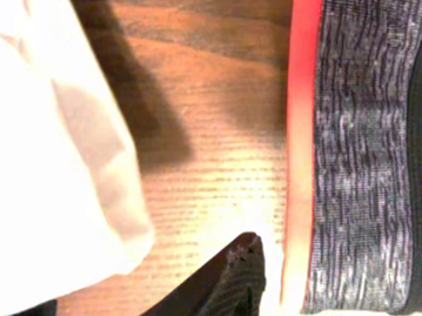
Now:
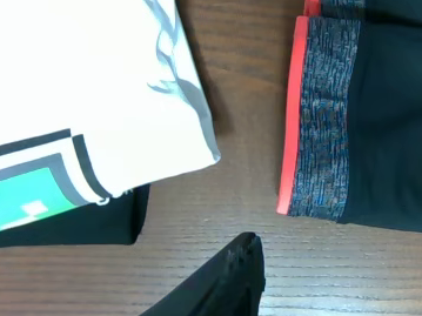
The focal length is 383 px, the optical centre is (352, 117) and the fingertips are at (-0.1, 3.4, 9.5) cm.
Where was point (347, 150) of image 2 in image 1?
[409, 209]
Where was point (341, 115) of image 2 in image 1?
[396, 137]
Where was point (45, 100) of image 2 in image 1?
out of view
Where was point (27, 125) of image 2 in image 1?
out of view
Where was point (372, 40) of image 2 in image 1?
out of view
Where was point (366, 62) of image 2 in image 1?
out of view
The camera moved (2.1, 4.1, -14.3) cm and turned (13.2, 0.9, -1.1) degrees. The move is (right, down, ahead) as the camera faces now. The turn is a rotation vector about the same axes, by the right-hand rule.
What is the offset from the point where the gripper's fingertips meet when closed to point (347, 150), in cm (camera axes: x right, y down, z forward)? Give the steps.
Match in image 1: (409, 209)
Lens distortion: small
With the camera's turn undone = (409, 209) rotated by (-13.2, -0.9, 1.1) degrees = (405, 311)
Disparity in y = 311 - 150 = 161 px
Pixels from centre = 311 - 117 = 194 px
Depth = (focal length · move down - pixels from centre · move ahead) / disparity = (383 · 4.1 - 194 · (-14.3)) / 161 = (1570.3 - (-2774.2)) / 161 = 4344.5 / 161 = 27.0 cm
Right of the camera = (x - centre x) · depth / focal length = (347 - 352) · 27.0 / 383 = -0.4 cm
Down from the camera = (y - centre y) · depth / focal length = (150 - 117) · 27.0 / 383 = 2.3 cm
From the fingertips = (right, down, depth) - fingertips = (-0.4, 2.3, 27.0) - (-0.1, 3.4, 9.5) = (-0.3, -1.1, 17.5) cm
If I closed now, would that point be between the fingertips? no
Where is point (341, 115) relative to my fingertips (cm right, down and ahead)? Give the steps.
Match in image 1: (396, 137)
Lens distortion: small
With the camera's turn undone = (396, 137) rotated by (-13.2, -0.9, 1.1) degrees = (390, 229)
Disparity in y = 229 - 115 = 114 px
Pixels from centre = 229 - 117 = 112 px
Depth = (focal length · move down - pixels from centre · move ahead) / disparity = (383 · 4.1 - 112 · (-14.3)) / 114 = (1570.3 - (-1601.6)) / 114 = 3171.9 / 114 = 27.8 cm
Right of the camera = (x - centre x) · depth / focal length = (341 - 352) · 27.8 / 383 = -0.8 cm
Down from the camera = (y - centre y) · depth / focal length = (115 - 117) · 27.8 / 383 = -0.1 cm
From the fingertips = (right, down, depth) - fingertips = (-0.8, -0.1, 27.8) - (-0.1, 3.4, 9.5) = (-0.7, -3.5, 18.3) cm
If I closed now, would that point be between the fingertips? no
